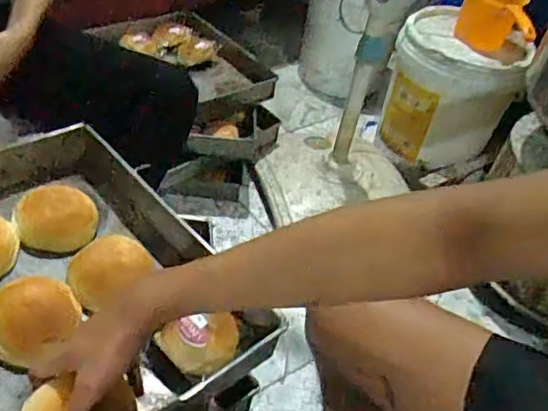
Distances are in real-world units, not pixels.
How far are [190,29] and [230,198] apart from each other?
499mm

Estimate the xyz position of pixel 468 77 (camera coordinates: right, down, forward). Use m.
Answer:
(0.476, -0.315, 1.493)

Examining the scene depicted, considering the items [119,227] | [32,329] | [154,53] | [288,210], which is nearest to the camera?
[32,329]

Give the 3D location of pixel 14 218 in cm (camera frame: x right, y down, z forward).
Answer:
(-31.5, 1.6, 68.4)

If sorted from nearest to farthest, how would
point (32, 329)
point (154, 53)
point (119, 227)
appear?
point (32, 329)
point (119, 227)
point (154, 53)

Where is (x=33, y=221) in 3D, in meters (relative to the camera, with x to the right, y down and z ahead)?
(-0.293, 0.020, 0.689)

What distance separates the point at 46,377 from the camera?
1.668 ft

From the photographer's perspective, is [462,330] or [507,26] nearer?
[462,330]

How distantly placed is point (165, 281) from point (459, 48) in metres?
1.250

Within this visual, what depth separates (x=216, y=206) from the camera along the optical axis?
57.19 inches

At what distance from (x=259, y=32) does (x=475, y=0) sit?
2.789ft

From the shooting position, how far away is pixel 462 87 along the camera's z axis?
4.941 ft

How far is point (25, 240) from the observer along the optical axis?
0.680 m

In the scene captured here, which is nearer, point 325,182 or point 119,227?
point 119,227

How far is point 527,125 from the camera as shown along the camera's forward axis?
4.485ft

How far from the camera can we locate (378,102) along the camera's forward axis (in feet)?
5.861

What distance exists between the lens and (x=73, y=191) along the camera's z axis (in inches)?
28.57

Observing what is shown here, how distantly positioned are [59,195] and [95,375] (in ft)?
1.056

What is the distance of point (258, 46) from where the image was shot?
86.04 inches

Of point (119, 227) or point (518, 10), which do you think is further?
point (518, 10)

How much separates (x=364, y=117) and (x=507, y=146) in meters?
0.610

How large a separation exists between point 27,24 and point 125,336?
1.799 feet

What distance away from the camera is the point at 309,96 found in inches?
78.00
